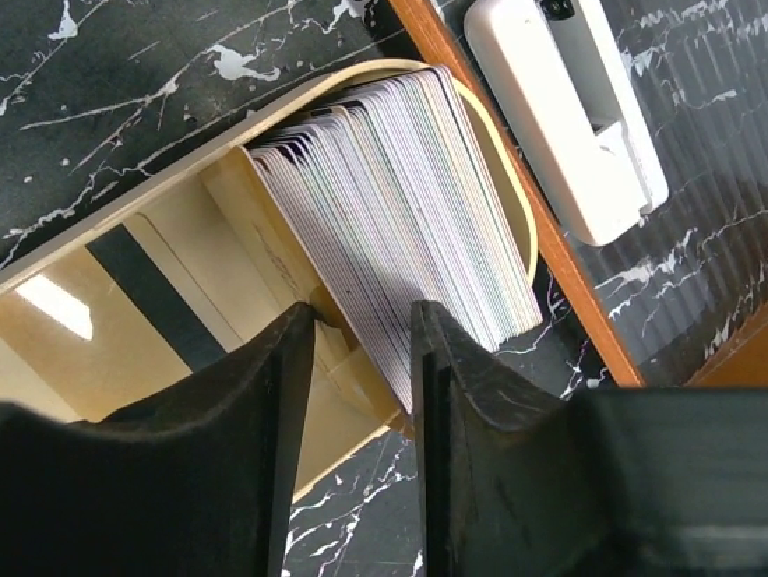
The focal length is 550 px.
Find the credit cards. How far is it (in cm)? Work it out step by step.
Location: (405, 228)
Endpoints: (325, 283), (492, 181)
Size in pixels = sqrt((492 - 325)^2 + (283 - 181)^2) = 196 px
Real size ≈ 5.4 cm
Depth = focal length * real size / size in pixels = 550 * 5.4 / 196 = 15.2 cm
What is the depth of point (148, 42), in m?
0.17
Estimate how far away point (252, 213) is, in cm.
15.4
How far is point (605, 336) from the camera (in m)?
0.23
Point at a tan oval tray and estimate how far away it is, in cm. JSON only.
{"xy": [98, 312], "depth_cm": 17.1}
